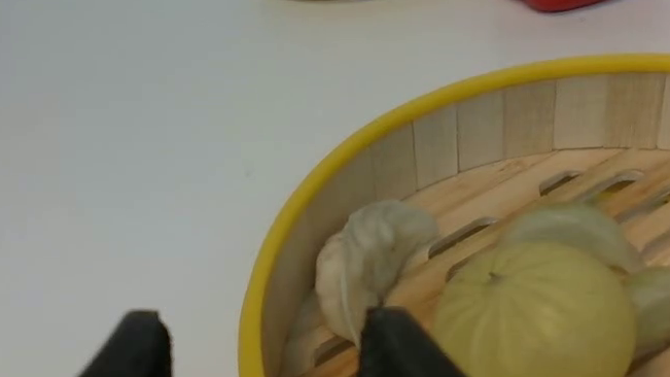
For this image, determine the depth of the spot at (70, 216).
0.382 metres

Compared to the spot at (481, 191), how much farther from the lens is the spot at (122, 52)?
0.145 metres

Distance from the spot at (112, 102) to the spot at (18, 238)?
0.100 metres

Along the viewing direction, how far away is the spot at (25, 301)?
0.346 metres

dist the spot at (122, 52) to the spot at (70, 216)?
0.135 metres

